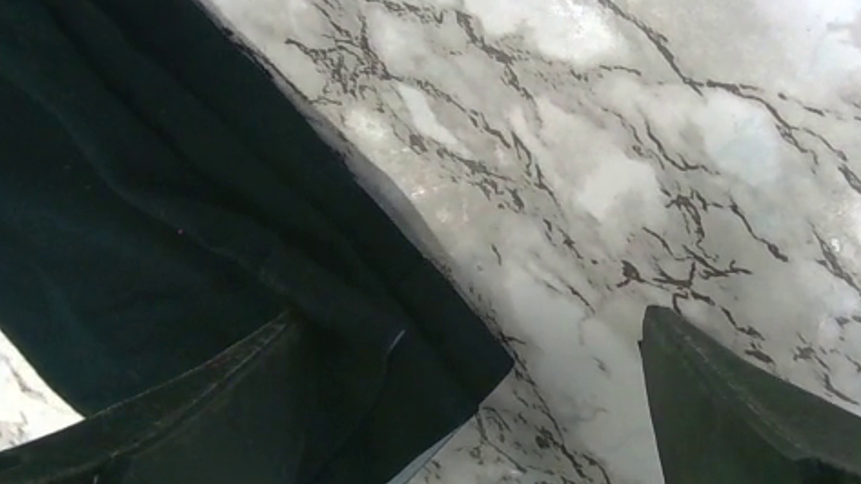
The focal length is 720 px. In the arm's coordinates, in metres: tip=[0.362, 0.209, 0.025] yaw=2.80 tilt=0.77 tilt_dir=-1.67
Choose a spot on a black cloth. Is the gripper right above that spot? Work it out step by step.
Black cloth: pixel (130, 197)
Going straight down, the gripper lands at: (495, 313)
Gap right in the image ≈ -0.077 m
Gap up in the image ≈ 0.027 m
Image right, in the arm's axes = (cos(yaw), sin(yaw)) = (cos(2.80), sin(2.80)) = (-0.942, 0.335)
Image up, in the arm's axes = (-sin(yaw), cos(yaw)) = (-0.335, -0.942)
Move = gap right × image right + gap up × image up = -0.077 × (-0.942, 0.335) + 0.027 × (-0.335, -0.942) = (0.063, -0.051) m
Goal = tip + move = (0.362, 0.209) + (0.063, -0.051) = (0.425, 0.158) m
Distance to move = √(0.063² + (-0.051)²) = 0.081 m
Lined up (within 0.02 m)? 0.081 ≥ 0.02, so no
